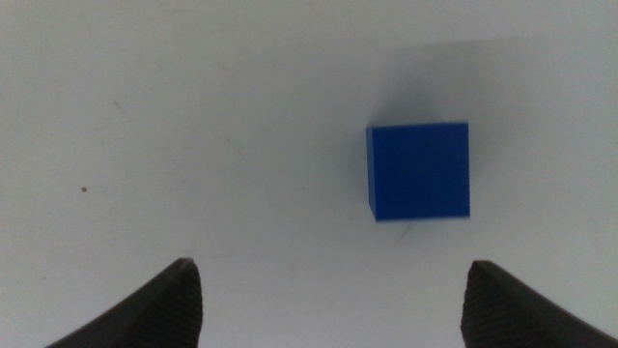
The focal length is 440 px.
<question>Is the deep-blue cube at a distance of less than 70 mm from the tips of the gripper fingers?</question>
<answer>No</answer>
